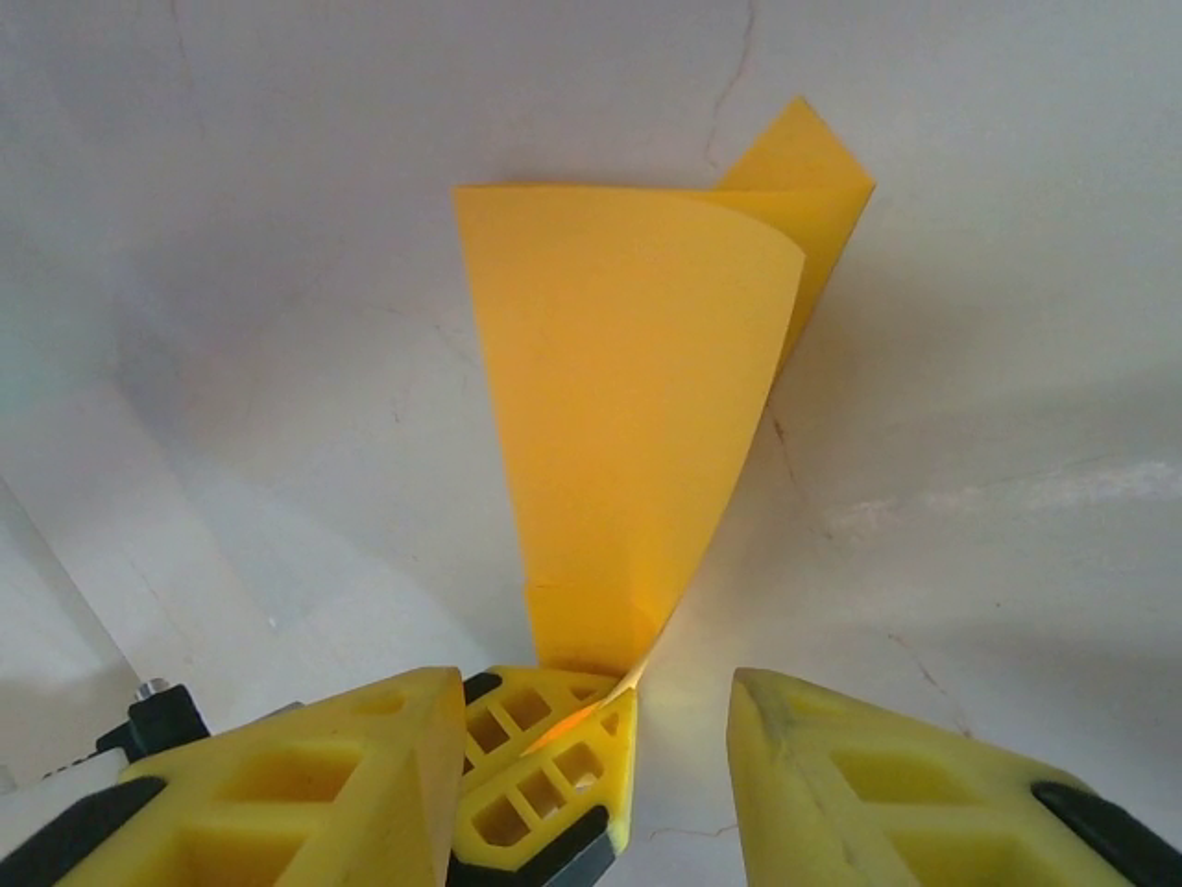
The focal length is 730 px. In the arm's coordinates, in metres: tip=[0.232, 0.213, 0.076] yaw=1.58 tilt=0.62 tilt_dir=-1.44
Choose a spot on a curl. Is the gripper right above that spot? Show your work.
Curl: at (628, 425)
Where the gripper would land: (795, 474)
Offset right in the image ≈ -0.037 m
Offset up in the image ≈ -0.002 m
Image right, in the arm's axes = (cos(yaw), sin(yaw)) = (cos(1.58), sin(1.58)) = (-0.009, 1.000)
Image up, in the arm's axes = (-sin(yaw), cos(yaw)) = (-1.000, -0.009)
Move = offset right × image right + offset up × image up = -0.037 × (-0.009, 1.000) + (-0.002) × (-1.000, -0.009) = (0.002, -0.037) m
New position = tip + move = (0.232, 0.213) + (0.002, -0.037) = (0.234, 0.176) m
Length of the move = √(0.002² + (-0.037)²) = 0.037 m
Lined up (within 0.02 m)? 0.037 ≥ 0.02, so no
